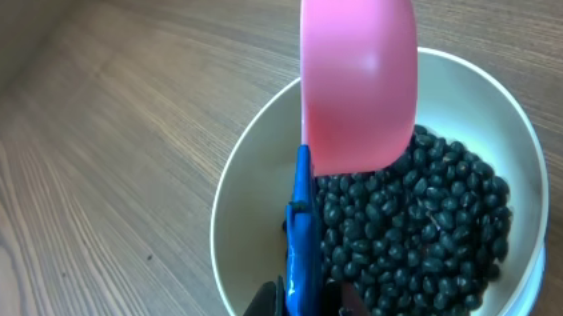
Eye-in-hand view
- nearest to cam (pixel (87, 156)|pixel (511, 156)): pixel (511, 156)
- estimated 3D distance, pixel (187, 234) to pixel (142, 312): 76 millimeters
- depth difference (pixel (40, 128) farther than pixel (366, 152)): 505 millimeters
